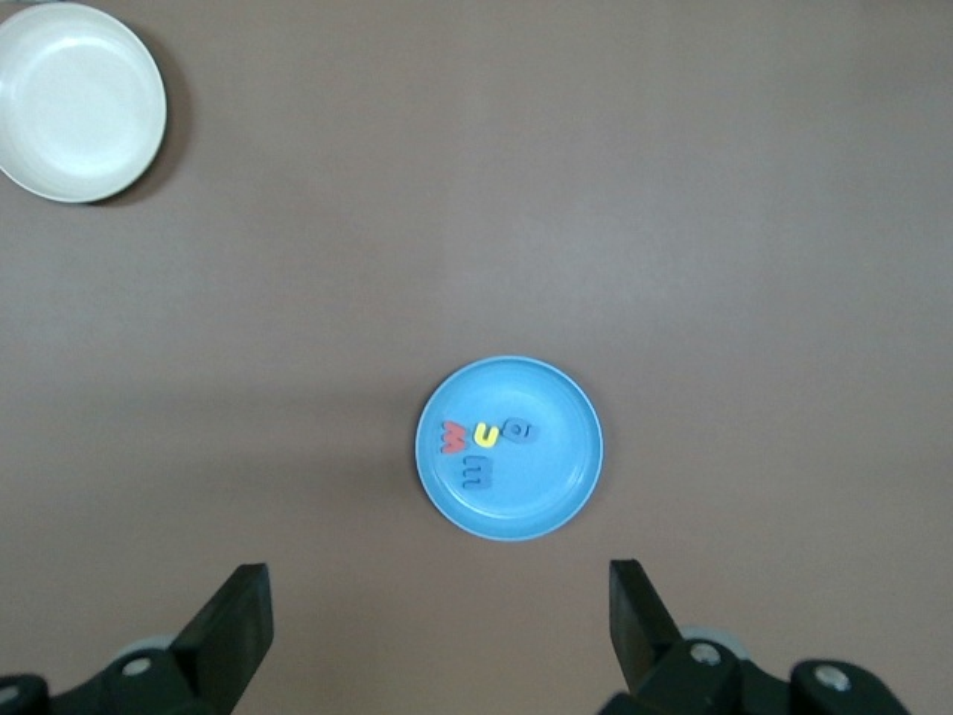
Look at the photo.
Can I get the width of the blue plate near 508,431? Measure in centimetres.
19.7 cm
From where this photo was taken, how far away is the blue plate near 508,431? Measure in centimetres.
62.5 cm
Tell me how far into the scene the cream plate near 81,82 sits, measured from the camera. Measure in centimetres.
61.5 cm
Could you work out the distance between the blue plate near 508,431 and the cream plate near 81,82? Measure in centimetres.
59.4 cm
